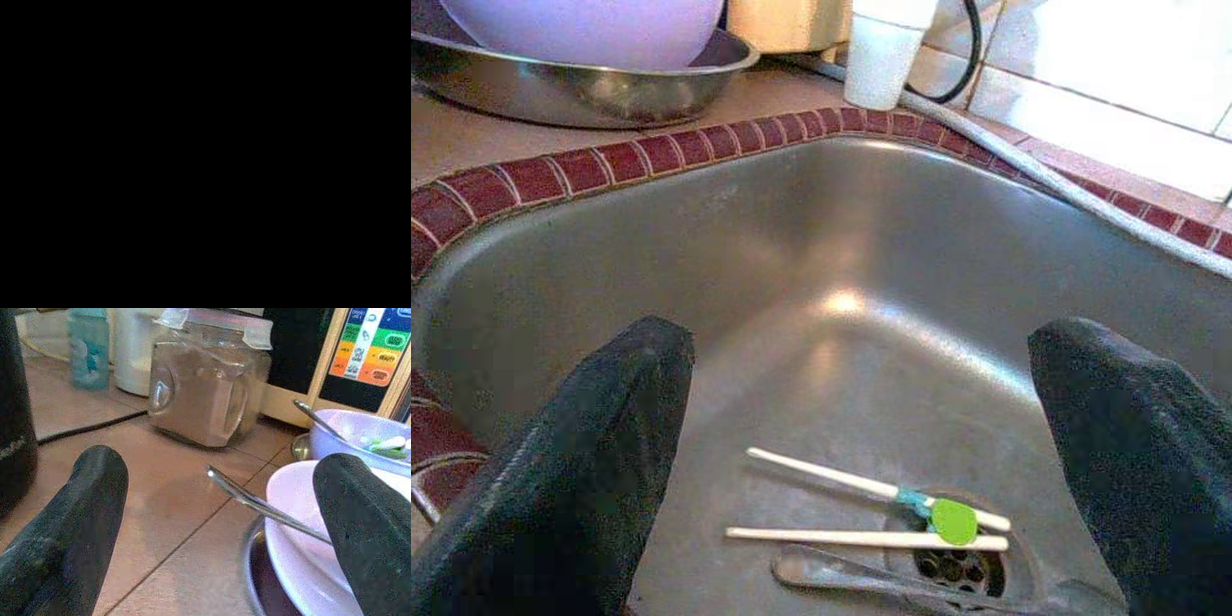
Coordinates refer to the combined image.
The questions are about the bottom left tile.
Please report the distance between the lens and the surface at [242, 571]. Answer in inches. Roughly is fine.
Maybe 8 in.
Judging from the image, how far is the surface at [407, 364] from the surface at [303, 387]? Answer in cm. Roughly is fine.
Approximately 11 cm.
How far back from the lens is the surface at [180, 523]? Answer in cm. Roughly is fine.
I'd say 23 cm.
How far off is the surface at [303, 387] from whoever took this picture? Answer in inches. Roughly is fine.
15 in from the camera.
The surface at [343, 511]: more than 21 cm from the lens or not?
No
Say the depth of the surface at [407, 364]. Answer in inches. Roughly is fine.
Depth: 13 in.
